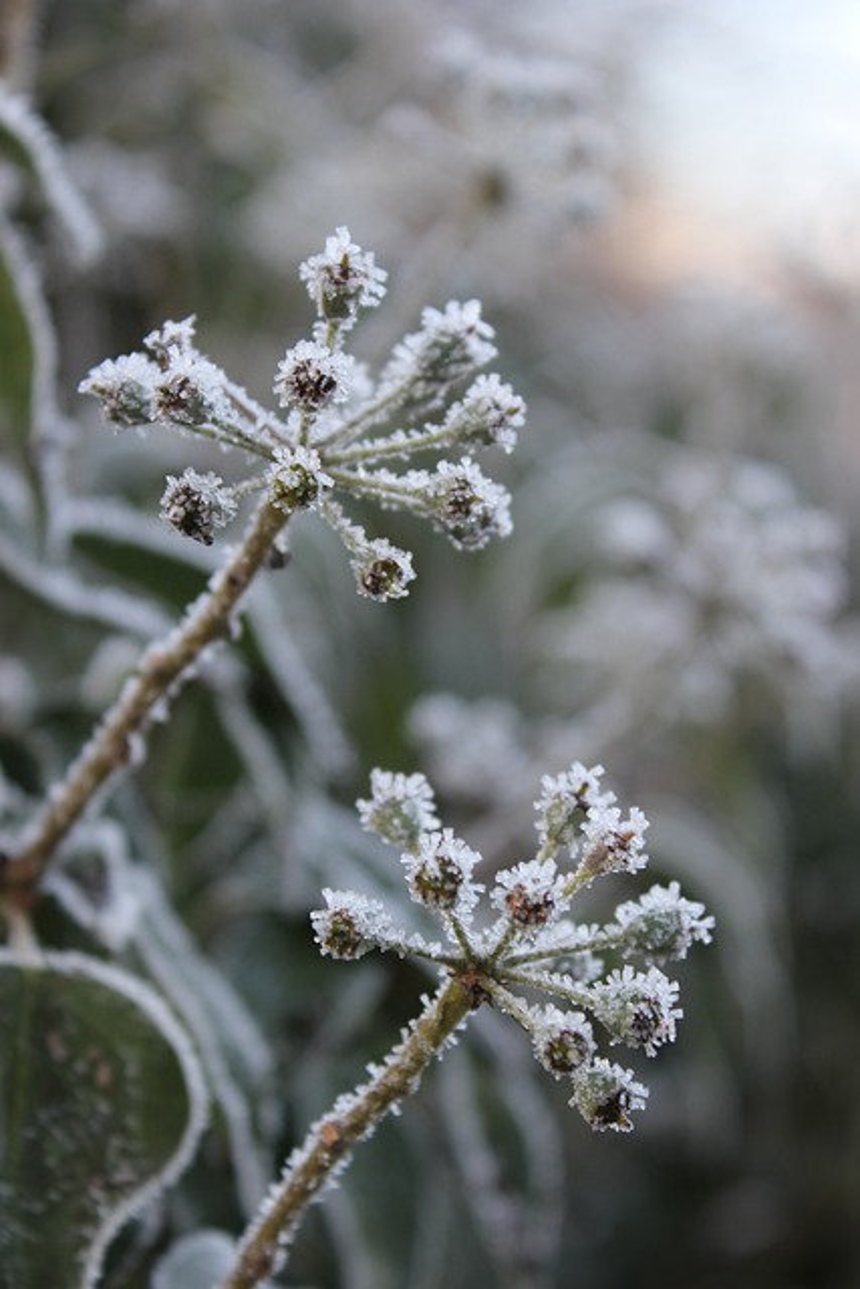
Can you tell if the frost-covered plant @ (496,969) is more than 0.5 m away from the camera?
no

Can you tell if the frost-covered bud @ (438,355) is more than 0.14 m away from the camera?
yes

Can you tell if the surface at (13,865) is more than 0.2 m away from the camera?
yes

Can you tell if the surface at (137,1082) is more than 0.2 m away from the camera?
yes

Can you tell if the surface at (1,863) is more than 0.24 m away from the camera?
yes

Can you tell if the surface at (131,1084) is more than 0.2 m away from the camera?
yes

